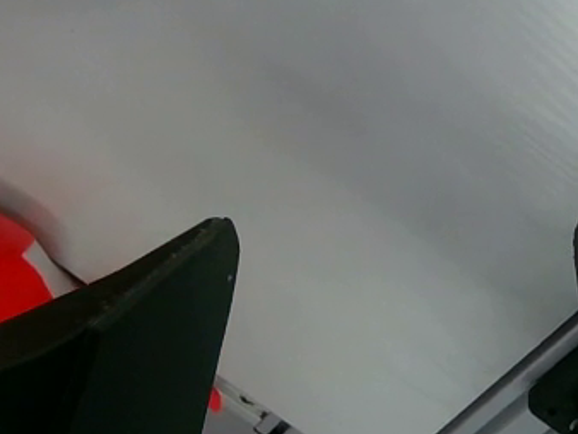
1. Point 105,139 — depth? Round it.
The range from the camera to point 105,139 is 40 cm.
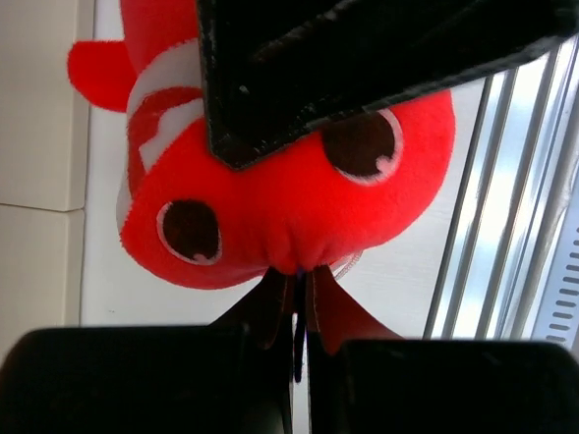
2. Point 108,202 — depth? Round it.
The range from the camera to point 108,202 is 32 cm.
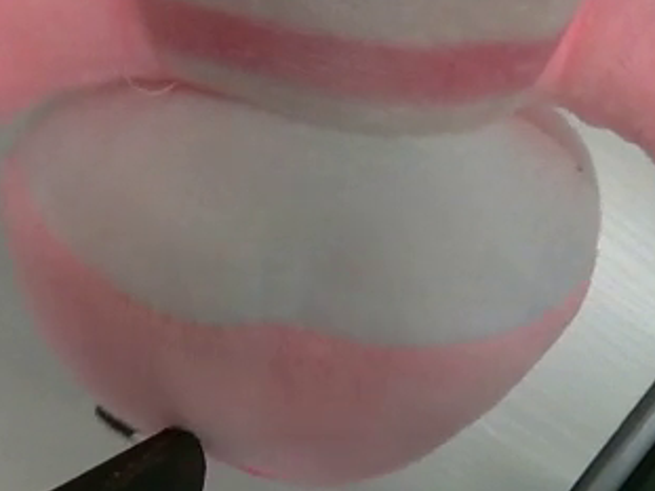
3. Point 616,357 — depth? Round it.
The range from the camera to point 616,357 is 29 cm.
